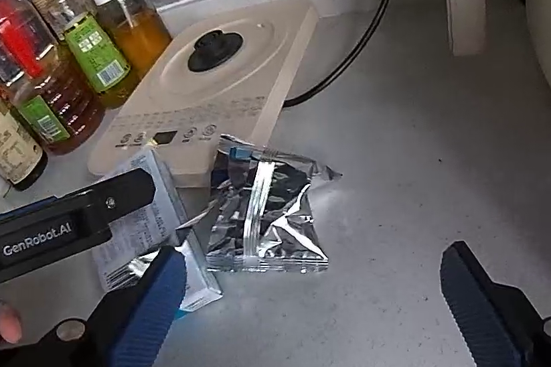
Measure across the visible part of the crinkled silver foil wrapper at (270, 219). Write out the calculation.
True span ≈ 6.4 cm
Endpoints: (264, 270), (279, 151)
Apparent span = √((279 − 264)² + (270 − 151)²) = 120 px
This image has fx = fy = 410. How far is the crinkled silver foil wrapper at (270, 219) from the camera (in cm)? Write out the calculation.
Distance from the camera = focal length × true span / apparent span = 410 × 6.4 / 120 = 21.9 cm
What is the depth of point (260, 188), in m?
0.206
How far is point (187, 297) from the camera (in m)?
0.200
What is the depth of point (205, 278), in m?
0.205
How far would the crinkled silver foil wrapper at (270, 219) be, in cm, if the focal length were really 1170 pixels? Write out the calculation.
Distance from the camera = focal length × true span / apparent span = 1170 × 6.4 / 120 = 62.4 cm
